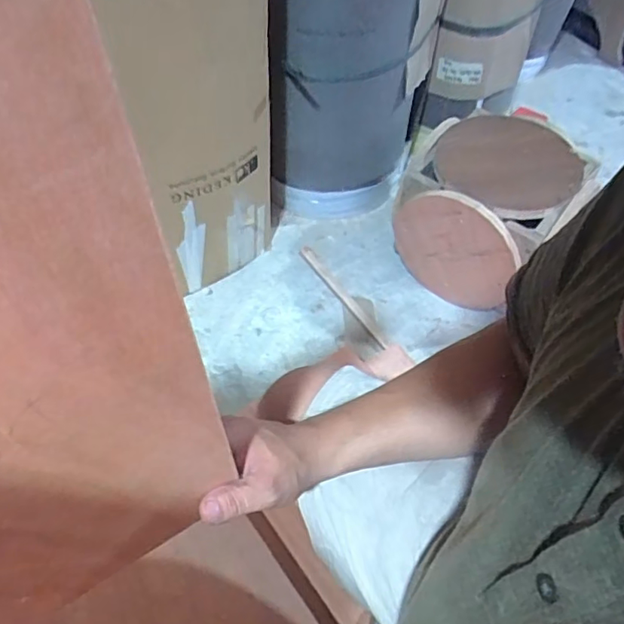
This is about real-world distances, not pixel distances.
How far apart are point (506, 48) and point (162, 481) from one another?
4.350 ft

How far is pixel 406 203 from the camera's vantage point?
117.1cm

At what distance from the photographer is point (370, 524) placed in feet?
1.767

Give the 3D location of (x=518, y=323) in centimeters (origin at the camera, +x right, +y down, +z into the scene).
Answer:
(15.7, 0.9, 44.9)

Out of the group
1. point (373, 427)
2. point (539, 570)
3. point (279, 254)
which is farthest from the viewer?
point (279, 254)

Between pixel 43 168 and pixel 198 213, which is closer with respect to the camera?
pixel 43 168

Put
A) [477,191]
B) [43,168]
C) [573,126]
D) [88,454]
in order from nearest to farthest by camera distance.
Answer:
[43,168] < [88,454] < [477,191] < [573,126]

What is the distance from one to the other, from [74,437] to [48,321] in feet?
0.291

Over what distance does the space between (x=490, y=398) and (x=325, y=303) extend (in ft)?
2.549

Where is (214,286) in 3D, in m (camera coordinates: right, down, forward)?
(-0.210, -0.056, 1.270)

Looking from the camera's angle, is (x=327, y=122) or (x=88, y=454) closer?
(x=88, y=454)

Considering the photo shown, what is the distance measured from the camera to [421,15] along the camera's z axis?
3.809ft

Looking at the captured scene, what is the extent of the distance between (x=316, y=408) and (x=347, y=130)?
2.888 ft

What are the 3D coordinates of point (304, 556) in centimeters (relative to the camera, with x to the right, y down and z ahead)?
(-1.0, 33.6, 80.9)

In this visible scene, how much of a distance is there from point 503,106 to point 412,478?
1.235 m

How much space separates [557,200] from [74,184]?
104.7 cm

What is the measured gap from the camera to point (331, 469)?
0.491 metres

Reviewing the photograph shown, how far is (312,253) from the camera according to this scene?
135.7 centimetres

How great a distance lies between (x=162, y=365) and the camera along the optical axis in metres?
0.285

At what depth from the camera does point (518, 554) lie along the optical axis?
293 mm

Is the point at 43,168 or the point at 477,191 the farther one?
the point at 477,191

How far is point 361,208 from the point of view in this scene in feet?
4.673

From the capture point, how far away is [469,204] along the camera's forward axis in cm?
108.2
